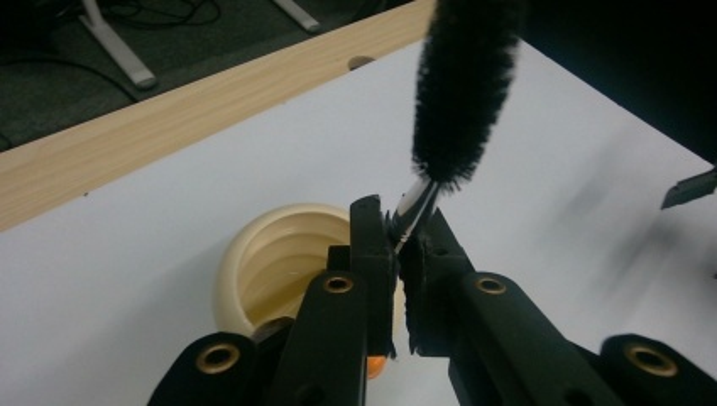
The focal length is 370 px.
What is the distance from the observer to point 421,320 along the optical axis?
83mm

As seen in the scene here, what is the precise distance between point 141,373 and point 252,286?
8.7cm

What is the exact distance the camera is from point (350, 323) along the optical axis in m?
0.065

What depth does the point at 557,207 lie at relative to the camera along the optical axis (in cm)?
38.8

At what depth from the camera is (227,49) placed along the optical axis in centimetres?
148.5

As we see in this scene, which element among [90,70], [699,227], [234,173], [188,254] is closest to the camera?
[188,254]

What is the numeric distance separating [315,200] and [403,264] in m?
0.234

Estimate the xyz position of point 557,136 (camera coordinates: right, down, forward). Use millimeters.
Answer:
(250, -83, 455)

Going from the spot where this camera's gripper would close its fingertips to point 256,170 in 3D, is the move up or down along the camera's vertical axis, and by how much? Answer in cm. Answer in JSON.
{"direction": "up", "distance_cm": 3.6}

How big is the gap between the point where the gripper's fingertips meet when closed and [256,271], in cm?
15.3

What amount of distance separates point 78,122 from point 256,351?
4.742 feet

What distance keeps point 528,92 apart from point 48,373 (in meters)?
0.565

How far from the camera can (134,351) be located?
23.9 centimetres

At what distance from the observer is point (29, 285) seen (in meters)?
0.249

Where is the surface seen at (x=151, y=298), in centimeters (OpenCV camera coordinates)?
(-14.6, 6.9, 25.9)

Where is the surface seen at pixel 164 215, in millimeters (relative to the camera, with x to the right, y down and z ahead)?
(-156, 11, 296)

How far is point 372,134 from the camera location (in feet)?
1.291

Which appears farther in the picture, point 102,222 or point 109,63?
point 109,63

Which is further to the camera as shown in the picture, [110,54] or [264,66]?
[110,54]

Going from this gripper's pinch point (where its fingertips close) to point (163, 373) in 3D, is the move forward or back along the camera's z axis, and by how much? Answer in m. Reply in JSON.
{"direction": "forward", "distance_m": 0.123}

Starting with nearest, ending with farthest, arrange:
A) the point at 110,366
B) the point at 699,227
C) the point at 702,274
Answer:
the point at 110,366 → the point at 702,274 → the point at 699,227

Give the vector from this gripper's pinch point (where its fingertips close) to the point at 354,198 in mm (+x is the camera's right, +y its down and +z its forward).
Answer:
(-13, -10, 229)

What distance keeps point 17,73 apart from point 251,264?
154.9 cm

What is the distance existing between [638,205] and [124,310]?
51.4 centimetres

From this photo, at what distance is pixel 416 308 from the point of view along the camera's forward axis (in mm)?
84

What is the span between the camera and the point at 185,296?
0.866 feet

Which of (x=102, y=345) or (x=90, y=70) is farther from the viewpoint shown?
(x=90, y=70)
